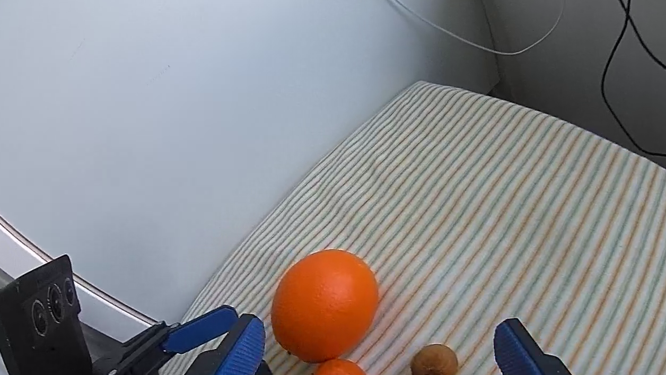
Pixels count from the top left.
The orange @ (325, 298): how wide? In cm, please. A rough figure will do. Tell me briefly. The orange @ (325, 298): about 6cm.
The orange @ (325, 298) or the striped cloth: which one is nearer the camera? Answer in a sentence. I'd say the orange.
